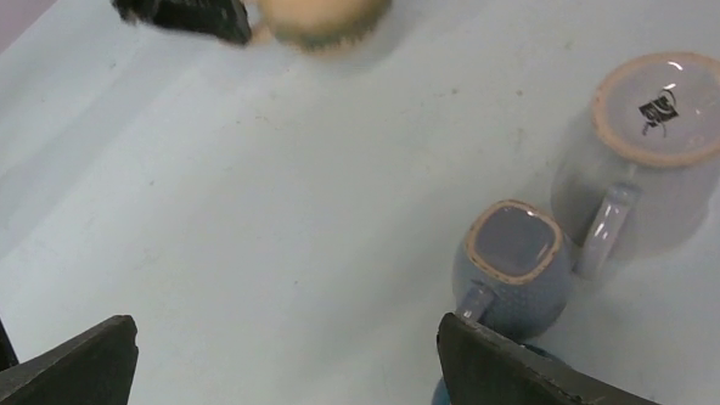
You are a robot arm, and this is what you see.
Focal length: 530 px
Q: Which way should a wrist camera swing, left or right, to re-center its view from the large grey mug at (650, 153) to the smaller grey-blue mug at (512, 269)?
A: left
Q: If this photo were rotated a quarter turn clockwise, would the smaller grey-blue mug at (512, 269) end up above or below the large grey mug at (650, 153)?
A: above
